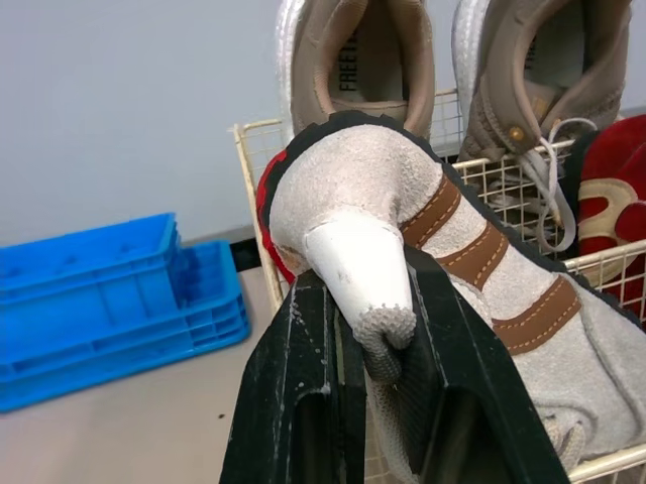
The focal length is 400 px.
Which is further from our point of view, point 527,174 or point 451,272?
point 527,174

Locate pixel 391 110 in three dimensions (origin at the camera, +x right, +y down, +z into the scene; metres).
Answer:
(0.034, -0.067, 0.214)

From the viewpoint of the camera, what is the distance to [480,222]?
114mm

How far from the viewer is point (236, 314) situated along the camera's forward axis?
1.460 ft

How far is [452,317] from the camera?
66mm

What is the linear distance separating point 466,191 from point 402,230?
0.03 meters

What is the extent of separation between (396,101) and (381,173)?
14.3 cm

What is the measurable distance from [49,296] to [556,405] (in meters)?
0.44

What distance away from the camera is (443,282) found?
73mm

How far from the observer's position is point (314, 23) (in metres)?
0.20

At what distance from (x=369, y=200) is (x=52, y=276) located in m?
0.42

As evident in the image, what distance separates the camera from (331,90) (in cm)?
21.5

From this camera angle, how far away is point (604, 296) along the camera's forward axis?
0.13 meters

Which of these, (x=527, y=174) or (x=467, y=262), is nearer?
(x=467, y=262)

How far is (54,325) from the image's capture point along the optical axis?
0.40m

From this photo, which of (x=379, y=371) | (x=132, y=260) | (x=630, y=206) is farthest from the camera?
(x=132, y=260)

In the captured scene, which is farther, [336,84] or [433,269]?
[336,84]

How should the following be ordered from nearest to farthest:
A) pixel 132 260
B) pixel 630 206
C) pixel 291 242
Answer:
pixel 291 242 < pixel 630 206 < pixel 132 260

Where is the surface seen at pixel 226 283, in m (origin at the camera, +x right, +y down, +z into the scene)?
(-0.122, 0.058, 0.477)

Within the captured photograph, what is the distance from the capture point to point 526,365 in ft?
0.36

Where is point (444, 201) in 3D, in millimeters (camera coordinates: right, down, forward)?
(32, -9, 109)

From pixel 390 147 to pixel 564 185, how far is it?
18.9cm

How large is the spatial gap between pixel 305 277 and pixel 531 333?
0.07 m
